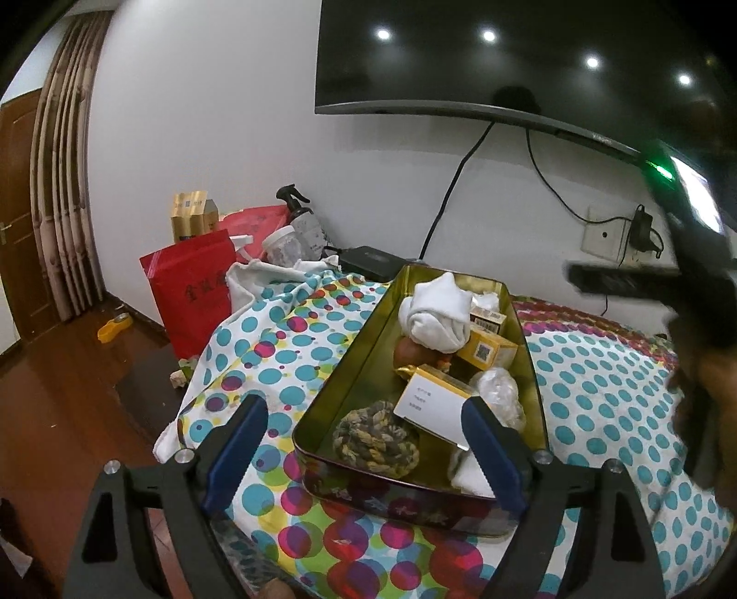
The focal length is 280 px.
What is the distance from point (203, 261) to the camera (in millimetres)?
367

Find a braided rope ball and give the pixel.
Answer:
(376, 438)

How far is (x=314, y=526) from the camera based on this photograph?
0.462ft

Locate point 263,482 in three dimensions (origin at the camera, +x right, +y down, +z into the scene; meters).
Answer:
(-0.070, 0.116, 0.166)

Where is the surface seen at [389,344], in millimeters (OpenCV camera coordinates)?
(29, 30, 317)

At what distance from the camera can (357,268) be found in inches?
19.38

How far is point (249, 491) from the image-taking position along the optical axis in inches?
6.22

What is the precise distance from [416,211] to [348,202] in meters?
0.14

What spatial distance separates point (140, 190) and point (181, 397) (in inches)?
42.62

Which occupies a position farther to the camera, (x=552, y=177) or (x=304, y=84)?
(x=304, y=84)

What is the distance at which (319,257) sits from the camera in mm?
540

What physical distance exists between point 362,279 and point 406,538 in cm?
40.1

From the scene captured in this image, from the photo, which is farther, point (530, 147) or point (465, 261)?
point (465, 261)

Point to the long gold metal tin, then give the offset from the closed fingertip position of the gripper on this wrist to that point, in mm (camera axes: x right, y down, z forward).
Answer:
(350,364), offset (-11, 5, 106)

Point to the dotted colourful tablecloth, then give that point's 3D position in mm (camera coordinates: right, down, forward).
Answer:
(594, 383), at (291, 82, 261)

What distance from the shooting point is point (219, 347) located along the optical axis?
0.34m

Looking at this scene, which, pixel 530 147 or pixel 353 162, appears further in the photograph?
pixel 353 162

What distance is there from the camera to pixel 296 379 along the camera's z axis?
26.6cm

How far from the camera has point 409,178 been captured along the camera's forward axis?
485 millimetres

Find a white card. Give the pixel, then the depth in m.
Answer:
(431, 406), 0.149 m

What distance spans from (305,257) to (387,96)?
0.32 metres

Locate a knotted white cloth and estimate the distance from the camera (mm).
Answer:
[435,311], 217 mm
